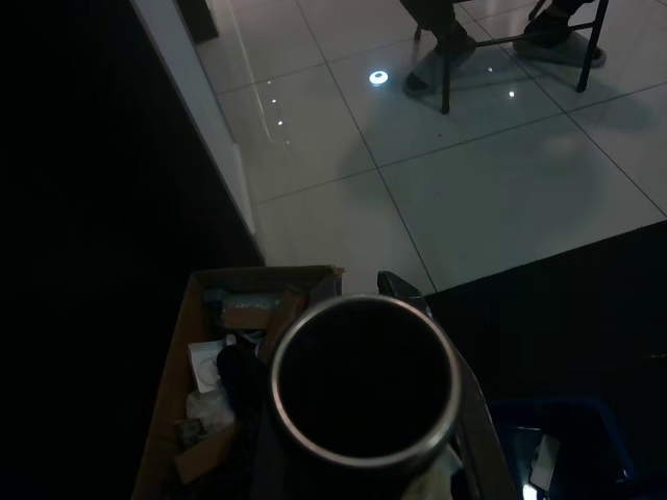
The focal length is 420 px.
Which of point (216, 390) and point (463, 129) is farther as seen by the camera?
point (463, 129)

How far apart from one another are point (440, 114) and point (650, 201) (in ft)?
1.481

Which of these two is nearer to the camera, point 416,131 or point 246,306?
point 246,306

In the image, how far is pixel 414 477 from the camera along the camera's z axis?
0.062 m

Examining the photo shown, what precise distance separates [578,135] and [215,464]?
3.024 ft

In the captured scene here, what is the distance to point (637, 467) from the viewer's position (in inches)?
19.54

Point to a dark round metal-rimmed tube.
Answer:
(365, 380)

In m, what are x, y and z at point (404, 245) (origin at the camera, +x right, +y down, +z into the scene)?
(0.133, -0.014, 0.792)

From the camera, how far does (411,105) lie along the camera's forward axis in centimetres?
95.9

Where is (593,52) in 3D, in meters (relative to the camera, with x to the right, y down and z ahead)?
(0.566, -0.438, 0.901)

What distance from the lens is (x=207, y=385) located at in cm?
52.6

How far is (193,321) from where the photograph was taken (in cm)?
56.7

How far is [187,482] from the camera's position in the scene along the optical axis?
1.473ft

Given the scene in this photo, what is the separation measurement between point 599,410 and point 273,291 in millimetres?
429

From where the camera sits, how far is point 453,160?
88.3 centimetres

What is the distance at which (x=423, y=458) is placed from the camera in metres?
0.061

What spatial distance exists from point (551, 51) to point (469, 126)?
0.979 feet
